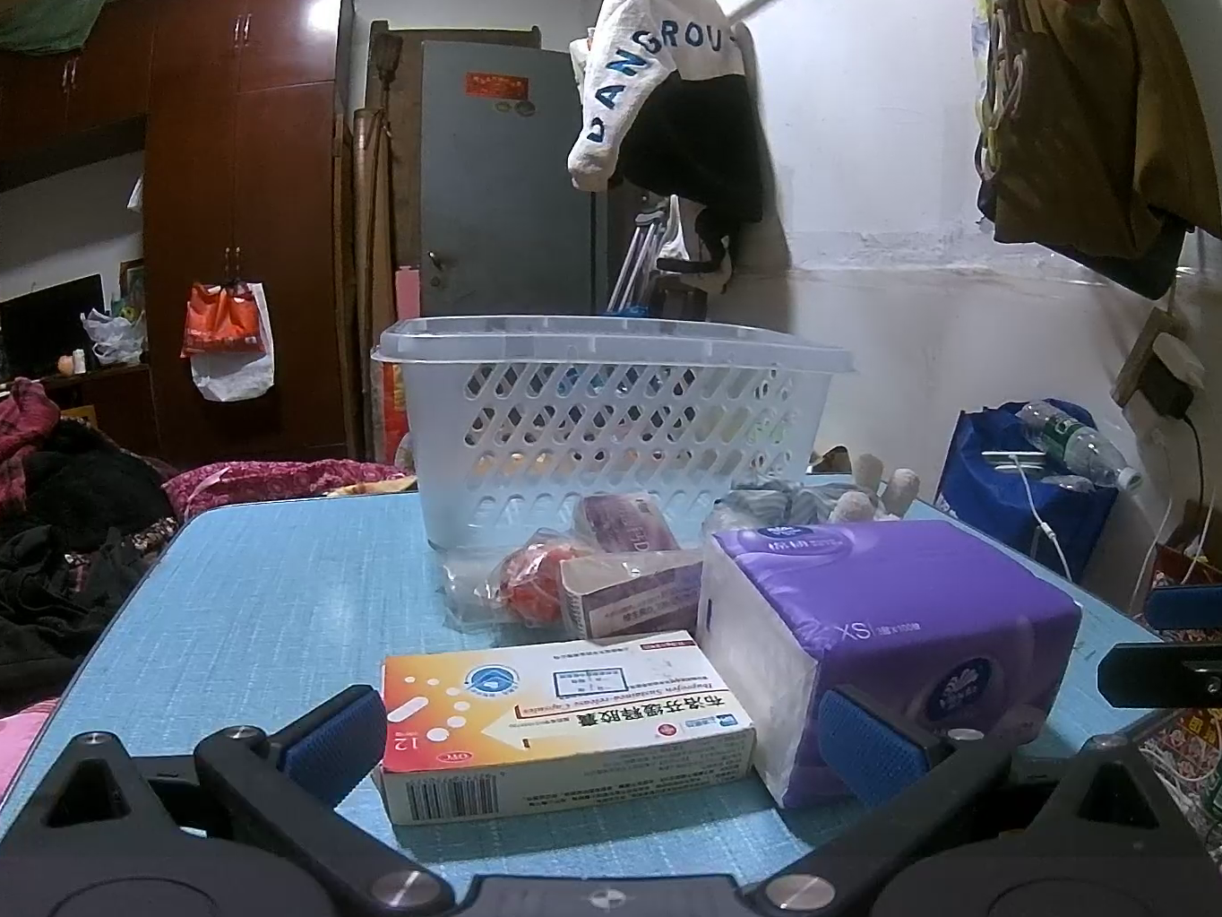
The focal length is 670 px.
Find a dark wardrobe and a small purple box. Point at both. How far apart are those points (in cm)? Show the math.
Dark wardrobe: at (244, 200), depth ~ 192.1 cm
Small purple box: at (629, 523), depth ~ 32.9 cm
Offset across the image ~ 176.6 cm
Depth offset = 192.1 - 32.9 = 159.2 cm
Straight-line distance = sqrt(offset across the image**2 + depth offset**2) = sqrt(176.6**2 + 159.2**2) = 237.8 cm
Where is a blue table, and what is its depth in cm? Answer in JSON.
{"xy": [262, 603], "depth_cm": 32.2}
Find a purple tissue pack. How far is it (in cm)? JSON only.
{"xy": [889, 630], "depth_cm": 18.4}
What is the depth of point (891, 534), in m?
0.253
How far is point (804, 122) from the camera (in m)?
1.170
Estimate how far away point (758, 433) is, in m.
0.395
